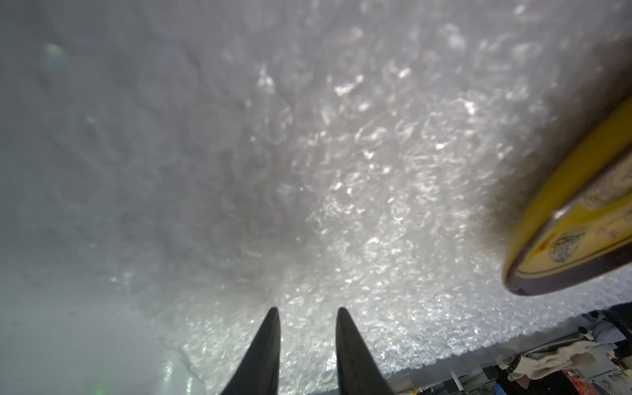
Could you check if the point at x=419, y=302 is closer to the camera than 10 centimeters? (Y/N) N
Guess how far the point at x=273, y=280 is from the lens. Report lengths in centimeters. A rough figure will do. 10
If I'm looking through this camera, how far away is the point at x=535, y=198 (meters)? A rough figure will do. 0.09
